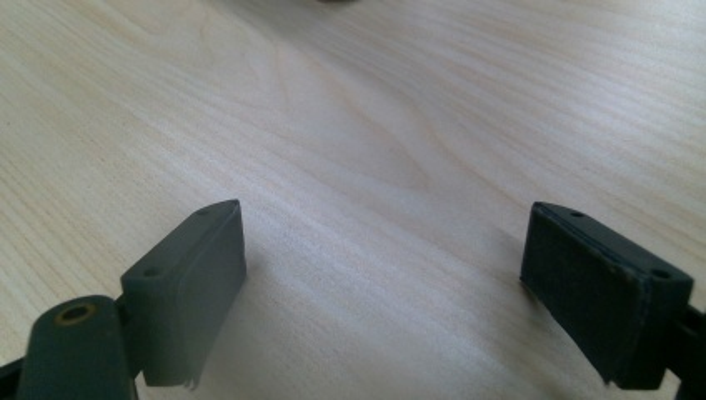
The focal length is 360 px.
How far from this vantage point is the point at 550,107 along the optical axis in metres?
0.13

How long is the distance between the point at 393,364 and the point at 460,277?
0.101 feet

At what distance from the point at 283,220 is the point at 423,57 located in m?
0.09

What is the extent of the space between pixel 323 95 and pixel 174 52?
0.216ft

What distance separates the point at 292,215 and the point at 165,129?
5.8 cm

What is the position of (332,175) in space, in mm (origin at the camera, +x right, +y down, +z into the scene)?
(-7, -8, 120)

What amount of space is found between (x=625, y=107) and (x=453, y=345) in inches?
4.31

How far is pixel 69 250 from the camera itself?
108 mm

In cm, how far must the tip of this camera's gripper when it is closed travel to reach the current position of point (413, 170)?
2.1

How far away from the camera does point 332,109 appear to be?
0.13 m

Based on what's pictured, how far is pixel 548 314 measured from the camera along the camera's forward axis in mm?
100

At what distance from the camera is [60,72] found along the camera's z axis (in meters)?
0.14

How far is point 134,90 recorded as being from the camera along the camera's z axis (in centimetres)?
13.7

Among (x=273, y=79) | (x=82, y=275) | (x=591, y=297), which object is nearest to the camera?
(x=591, y=297)

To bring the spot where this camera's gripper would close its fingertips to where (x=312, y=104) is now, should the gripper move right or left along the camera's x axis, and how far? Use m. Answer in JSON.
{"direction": "left", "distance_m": 0.024}

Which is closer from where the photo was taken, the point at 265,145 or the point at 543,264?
the point at 543,264

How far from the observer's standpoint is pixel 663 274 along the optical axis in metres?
0.06

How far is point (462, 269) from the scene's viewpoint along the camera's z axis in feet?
0.35

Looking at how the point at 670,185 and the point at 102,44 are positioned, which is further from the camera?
the point at 102,44

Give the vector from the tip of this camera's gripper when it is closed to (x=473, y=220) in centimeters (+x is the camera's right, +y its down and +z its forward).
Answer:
(2.9, 0.0, 0.0)

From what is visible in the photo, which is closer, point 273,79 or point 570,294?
point 570,294

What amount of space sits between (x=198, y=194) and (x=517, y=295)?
101mm

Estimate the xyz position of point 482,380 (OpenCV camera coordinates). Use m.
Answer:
(0.033, 0.046, 0.092)

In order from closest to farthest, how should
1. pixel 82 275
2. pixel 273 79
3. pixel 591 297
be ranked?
pixel 591 297 < pixel 82 275 < pixel 273 79

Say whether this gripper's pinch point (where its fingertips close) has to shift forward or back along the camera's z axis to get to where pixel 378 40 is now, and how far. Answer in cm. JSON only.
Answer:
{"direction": "forward", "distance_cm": 3.6}

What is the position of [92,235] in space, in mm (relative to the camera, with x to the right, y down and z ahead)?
(-79, 11, 110)

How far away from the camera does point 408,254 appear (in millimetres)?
108
